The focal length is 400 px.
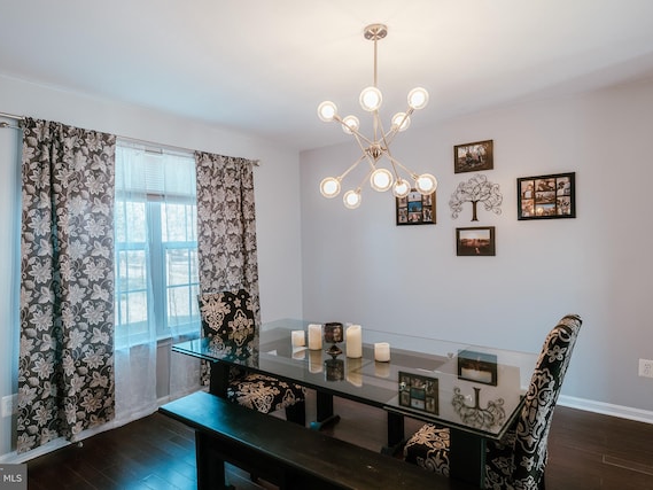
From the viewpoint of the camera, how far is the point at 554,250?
10.4ft

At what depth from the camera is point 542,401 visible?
147 centimetres

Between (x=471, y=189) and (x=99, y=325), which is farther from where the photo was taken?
(x=471, y=189)

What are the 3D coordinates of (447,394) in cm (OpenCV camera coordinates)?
(52, 64, 173)

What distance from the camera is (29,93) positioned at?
2.53m

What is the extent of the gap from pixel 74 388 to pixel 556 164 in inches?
151

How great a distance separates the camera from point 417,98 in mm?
1882

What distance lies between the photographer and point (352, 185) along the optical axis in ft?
13.9

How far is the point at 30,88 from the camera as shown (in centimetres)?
253

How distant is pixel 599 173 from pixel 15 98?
4.05m

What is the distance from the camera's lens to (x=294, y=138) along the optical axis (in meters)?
4.11

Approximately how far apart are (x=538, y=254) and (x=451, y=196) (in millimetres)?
852

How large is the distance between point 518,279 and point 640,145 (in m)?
1.26

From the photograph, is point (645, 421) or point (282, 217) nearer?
point (645, 421)

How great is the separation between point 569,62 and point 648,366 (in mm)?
2153

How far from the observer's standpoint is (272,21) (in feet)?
6.37

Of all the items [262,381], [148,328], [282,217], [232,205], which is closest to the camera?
[262,381]

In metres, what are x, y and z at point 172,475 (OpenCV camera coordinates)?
(-0.91, 1.36, 2.32)

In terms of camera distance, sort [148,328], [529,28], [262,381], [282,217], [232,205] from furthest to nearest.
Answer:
1. [282,217]
2. [232,205]
3. [148,328]
4. [262,381]
5. [529,28]

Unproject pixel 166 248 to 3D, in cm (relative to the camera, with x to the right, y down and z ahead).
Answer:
(-135, 3, 332)

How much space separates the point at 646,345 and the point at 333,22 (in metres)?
3.00

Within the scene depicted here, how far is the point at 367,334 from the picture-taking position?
2713 millimetres
